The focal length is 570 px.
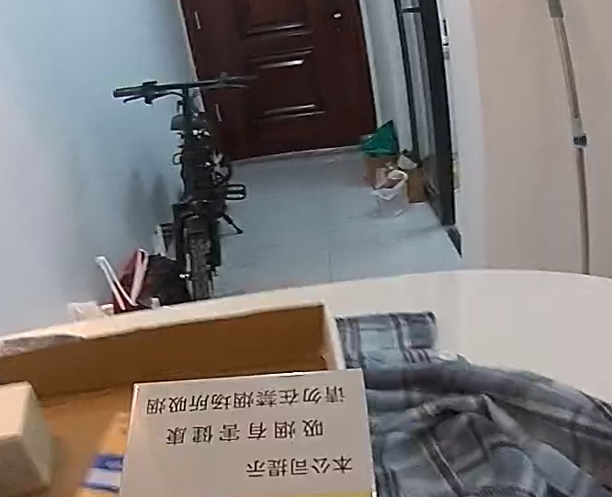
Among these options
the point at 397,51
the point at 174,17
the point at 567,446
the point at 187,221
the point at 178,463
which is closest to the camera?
the point at 178,463

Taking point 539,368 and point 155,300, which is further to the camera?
point 155,300

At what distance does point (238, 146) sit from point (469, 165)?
2748 mm

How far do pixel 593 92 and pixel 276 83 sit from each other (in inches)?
114.52

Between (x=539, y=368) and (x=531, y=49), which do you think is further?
(x=531, y=49)

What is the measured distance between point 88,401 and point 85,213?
5.607ft

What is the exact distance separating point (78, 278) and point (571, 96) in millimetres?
1574

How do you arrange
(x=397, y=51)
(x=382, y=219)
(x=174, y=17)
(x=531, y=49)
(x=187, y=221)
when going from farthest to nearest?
(x=174, y=17) → (x=397, y=51) → (x=382, y=219) → (x=187, y=221) → (x=531, y=49)

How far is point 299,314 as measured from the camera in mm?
337

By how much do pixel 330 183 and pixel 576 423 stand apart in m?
3.170

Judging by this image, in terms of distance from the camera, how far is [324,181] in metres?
3.430

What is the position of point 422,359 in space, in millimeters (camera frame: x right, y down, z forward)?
(75, 68, 350)

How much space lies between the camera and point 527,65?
1292 millimetres

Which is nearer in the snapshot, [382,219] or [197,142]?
[197,142]

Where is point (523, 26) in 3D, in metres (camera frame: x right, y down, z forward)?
(0.536, -0.577, 1.259)

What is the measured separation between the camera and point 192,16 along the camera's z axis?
147.93 inches

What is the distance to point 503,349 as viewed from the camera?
1.190ft

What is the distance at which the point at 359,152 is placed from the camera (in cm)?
395.2

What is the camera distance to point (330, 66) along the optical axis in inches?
154.13

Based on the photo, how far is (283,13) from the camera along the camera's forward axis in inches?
148.39

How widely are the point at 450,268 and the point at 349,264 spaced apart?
0.411 meters

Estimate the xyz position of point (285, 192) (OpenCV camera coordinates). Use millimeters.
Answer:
(-116, -331, 3319)

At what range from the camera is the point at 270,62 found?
3.901m
